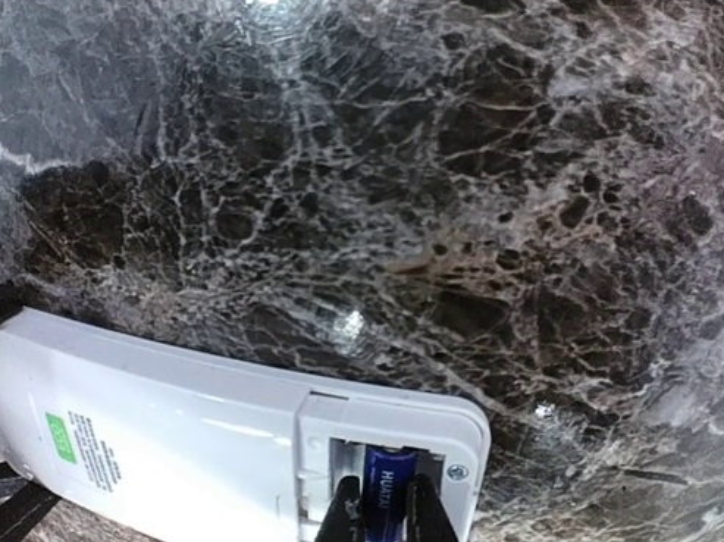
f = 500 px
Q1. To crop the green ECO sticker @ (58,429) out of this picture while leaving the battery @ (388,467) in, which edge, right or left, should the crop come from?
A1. Left.

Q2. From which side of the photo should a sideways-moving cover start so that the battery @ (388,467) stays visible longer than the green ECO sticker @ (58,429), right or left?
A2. Left.

